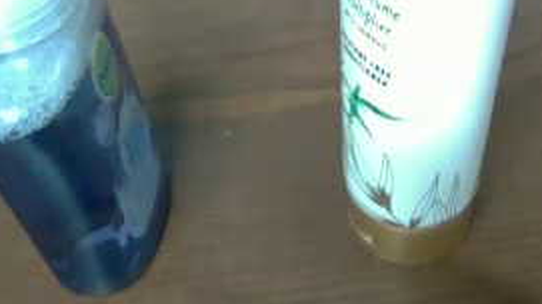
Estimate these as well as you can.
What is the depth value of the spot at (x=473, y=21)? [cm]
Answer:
~16.6 centimetres.
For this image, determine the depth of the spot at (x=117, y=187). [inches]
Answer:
~9.0 inches.
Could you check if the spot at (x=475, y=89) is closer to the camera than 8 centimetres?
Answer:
No.
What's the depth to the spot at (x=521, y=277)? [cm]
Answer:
~23.8 centimetres.
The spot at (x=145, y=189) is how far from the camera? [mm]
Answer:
~248 millimetres.
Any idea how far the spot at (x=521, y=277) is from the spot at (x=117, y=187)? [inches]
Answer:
~6.0 inches.
